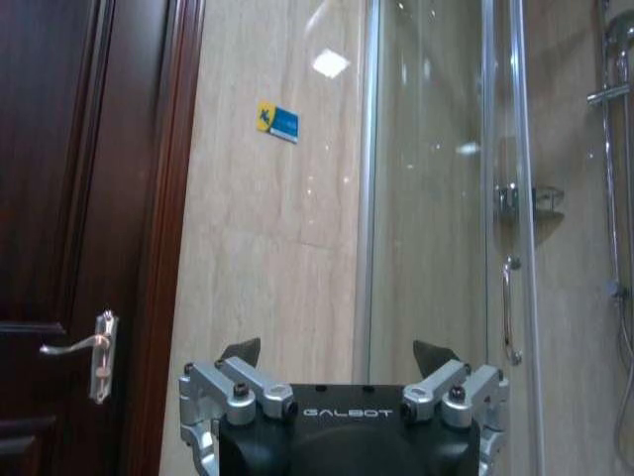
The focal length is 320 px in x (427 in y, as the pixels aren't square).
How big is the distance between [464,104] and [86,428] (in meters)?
0.98

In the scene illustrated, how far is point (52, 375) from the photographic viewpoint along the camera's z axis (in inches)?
25.40

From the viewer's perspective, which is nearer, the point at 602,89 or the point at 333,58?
the point at 333,58

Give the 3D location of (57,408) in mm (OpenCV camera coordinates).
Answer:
(-533, 252, 646)

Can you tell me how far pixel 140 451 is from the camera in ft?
2.06

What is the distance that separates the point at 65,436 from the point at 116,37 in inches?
25.85

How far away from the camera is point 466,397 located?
0.401 feet

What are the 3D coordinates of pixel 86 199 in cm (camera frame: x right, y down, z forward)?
(-50.8, -6.7, 69.2)

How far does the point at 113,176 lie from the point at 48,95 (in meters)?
0.16

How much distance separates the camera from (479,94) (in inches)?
28.06

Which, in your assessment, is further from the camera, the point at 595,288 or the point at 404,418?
the point at 595,288

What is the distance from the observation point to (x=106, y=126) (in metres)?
0.72

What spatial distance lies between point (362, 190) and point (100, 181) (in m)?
0.67

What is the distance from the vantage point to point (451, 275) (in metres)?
0.72

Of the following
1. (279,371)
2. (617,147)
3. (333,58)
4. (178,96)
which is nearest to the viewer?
(178,96)

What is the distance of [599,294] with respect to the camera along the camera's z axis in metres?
1.13

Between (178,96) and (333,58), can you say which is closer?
(178,96)

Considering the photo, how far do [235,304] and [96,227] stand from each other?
322 mm

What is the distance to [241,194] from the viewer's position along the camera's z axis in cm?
78.7

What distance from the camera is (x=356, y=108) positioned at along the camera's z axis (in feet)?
3.28

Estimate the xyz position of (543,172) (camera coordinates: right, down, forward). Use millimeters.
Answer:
(917, -215, 1333)

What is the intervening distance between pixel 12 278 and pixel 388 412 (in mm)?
805

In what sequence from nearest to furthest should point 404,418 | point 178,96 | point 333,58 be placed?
point 404,418, point 178,96, point 333,58
